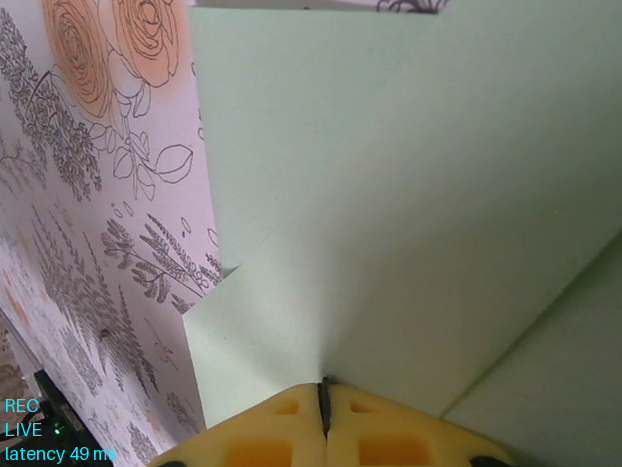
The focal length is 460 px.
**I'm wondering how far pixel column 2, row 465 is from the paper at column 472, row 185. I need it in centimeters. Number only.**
20.3

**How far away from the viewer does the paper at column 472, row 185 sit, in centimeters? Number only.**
5.6

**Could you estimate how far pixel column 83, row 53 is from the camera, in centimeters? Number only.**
12.2

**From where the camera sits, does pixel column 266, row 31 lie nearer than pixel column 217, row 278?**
Yes.

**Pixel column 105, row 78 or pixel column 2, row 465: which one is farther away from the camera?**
pixel column 2, row 465

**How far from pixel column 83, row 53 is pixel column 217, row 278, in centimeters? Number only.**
7.1

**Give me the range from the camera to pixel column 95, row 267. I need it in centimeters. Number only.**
18.9

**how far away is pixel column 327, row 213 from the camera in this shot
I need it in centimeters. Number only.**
7.7

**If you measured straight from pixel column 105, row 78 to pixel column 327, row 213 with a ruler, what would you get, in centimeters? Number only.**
7.8

